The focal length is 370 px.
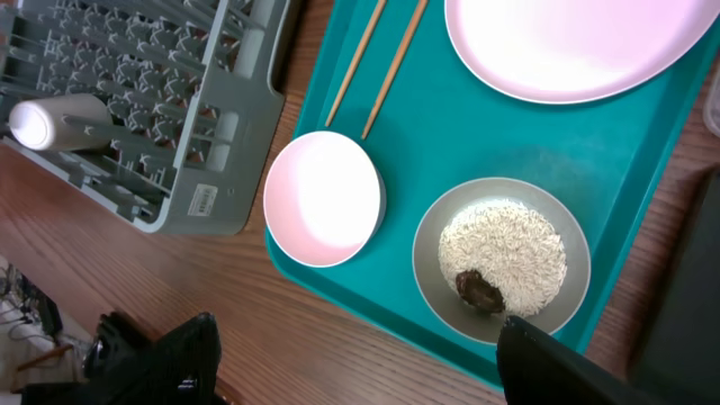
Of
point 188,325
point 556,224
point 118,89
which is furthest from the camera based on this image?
point 118,89

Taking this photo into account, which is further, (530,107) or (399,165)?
(399,165)

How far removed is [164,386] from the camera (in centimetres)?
7.0

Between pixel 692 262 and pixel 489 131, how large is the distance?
0.165 meters

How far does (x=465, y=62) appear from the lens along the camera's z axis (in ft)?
0.977

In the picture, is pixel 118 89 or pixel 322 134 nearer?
pixel 322 134

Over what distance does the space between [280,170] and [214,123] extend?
0.253 ft

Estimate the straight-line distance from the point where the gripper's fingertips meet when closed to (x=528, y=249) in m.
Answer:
0.225

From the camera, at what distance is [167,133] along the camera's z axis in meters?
0.452

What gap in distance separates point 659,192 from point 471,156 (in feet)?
0.439

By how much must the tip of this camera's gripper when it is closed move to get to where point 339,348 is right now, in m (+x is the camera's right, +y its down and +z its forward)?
(-0.017, 0.113, 0.270)

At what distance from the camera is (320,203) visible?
1.193ft

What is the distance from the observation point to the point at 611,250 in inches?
10.30

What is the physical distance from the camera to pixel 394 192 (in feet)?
1.122

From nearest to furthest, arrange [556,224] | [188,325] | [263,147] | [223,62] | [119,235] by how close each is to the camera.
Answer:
[188,325]
[556,224]
[223,62]
[263,147]
[119,235]

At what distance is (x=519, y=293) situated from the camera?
0.906 feet

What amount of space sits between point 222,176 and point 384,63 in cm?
19.7

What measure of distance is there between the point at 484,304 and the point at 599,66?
0.651 feet

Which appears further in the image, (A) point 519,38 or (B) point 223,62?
(B) point 223,62

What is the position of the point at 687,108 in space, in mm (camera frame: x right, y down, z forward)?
(223, -62, 243)

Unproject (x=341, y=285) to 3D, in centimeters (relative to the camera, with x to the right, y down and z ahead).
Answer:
(-1.5, 8.3, 36.2)

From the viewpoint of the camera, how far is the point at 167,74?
1.540ft

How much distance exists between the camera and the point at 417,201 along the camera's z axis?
332 mm

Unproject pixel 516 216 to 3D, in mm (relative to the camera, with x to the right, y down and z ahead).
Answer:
(126, 12, 287)

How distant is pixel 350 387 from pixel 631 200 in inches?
11.48

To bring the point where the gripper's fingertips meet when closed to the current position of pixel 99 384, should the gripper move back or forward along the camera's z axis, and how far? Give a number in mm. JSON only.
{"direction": "back", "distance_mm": 35}

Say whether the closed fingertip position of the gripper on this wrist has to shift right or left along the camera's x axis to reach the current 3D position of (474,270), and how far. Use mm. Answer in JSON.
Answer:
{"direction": "right", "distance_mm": 94}
